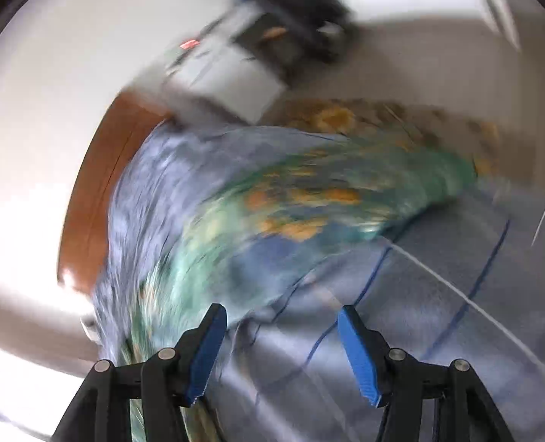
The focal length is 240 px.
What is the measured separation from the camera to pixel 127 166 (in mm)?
1387

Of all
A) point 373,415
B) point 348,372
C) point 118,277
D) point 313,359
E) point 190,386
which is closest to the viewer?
point 190,386

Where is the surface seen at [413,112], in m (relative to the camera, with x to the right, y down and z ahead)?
(0.564, -0.462, 0.751)

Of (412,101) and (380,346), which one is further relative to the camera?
(412,101)

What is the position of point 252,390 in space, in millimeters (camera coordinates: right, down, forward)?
(-18, 136, 152)

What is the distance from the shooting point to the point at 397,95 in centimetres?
84.6

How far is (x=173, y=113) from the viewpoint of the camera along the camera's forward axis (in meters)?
1.533

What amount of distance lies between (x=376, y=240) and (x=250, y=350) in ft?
0.441

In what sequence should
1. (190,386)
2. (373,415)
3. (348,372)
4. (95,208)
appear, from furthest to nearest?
(95,208) > (348,372) > (373,415) > (190,386)

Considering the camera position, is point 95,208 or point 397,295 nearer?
point 397,295

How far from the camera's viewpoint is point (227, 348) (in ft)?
0.642

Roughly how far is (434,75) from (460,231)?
43.95 inches

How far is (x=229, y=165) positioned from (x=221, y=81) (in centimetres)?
135.5

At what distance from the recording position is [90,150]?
1342mm

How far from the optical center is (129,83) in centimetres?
137.4

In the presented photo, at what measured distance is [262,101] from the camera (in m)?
1.534

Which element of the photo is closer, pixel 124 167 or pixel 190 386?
pixel 190 386

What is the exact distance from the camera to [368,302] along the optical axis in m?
0.119

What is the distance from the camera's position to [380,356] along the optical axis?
6.6 centimetres

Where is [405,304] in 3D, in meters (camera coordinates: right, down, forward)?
(0.070, 0.042, 0.102)

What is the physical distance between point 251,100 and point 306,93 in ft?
1.242

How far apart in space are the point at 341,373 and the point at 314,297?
0.055m

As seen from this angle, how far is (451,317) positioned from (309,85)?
170.0cm
